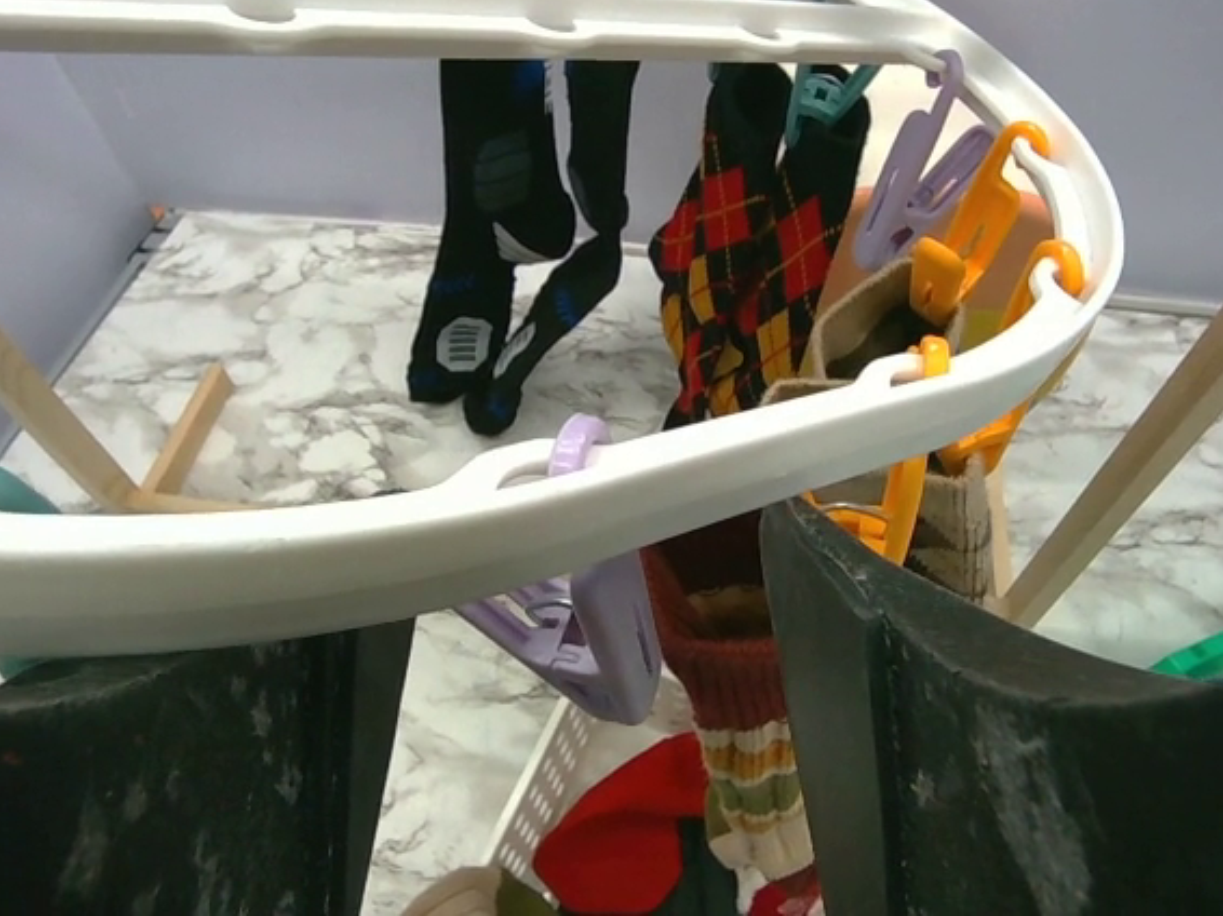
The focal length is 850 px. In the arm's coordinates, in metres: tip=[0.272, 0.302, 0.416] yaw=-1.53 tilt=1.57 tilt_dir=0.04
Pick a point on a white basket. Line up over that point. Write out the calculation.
White basket: at (582, 748)
Going straight down, the gripper lands: below the image
Offset right in the image ≈ -0.041 m
Offset up in the image ≈ 0.081 m
Image right, in the arm's axes = (cos(yaw), sin(yaw)) = (cos(-1.53), sin(-1.53)) = (0.041, -0.999)
Image up, in the arm's axes = (-sin(yaw), cos(yaw)) = (0.999, 0.041)
Move = offset right × image right + offset up × image up = -0.041 × (0.041, -0.999) + 0.081 × (0.999, 0.041) = (0.079, 0.044) m
Goal = tip + move = (0.272, 0.302) + (0.079, 0.044) = (0.351, 0.346) m
Distance to move = √(0.079² + 0.044²) = 0.090 m
Lined up to begin with (within 0.02 m)? 0.090 ≥ 0.02, so no
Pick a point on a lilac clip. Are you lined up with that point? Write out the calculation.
Lilac clip: at (586, 634)
Going straight down, the gripper lands: below the image
Offset right in the image ≈ 0.002 m
Offset up in the image ≈ -0.026 m (measured parallel to the ground, though from here the point appears above the landing spot)
Image right, in the arm's axes = (cos(yaw), sin(yaw)) = (cos(-1.53), sin(-1.53)) = (0.041, -0.999)
Image up, in the arm's axes = (-sin(yaw), cos(yaw)) = (0.999, 0.041)
Move = offset right × image right + offset up × image up = 0.002 × (0.041, -0.999) + (-0.026) × (0.999, 0.041) = (-0.026, -0.003) m
Goal = tip + move = (0.272, 0.302) + (-0.026, -0.003) = (0.246, 0.299) m
Distance to move = √((-0.026)² + (-0.003)²) = 0.026 m
Lined up (within 0.02 m)? 0.026 ≥ 0.02, so no
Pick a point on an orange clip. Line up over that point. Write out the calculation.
Orange clip: at (947, 268)
Going straight down, the gripper lands: below the image
Offset right in the image ≈ 0.097 m
Offset up in the image ≈ 0.102 m
Image right, in the arm's axes = (cos(yaw), sin(yaw)) = (cos(-1.53), sin(-1.53)) = (0.041, -0.999)
Image up, in the arm's axes = (-sin(yaw), cos(yaw)) = (0.999, 0.041)
Move = offset right × image right + offset up × image up = 0.097 × (0.041, -0.999) + 0.102 × (0.999, 0.041) = (0.106, -0.093) m
Goal = tip + move = (0.272, 0.302) + (0.106, -0.093) = (0.378, 0.209) m
Distance to move = √(0.106² + (-0.093)²) = 0.141 m
Lined up to begin with (within 0.02 m)? 0.141 ≥ 0.02, so no
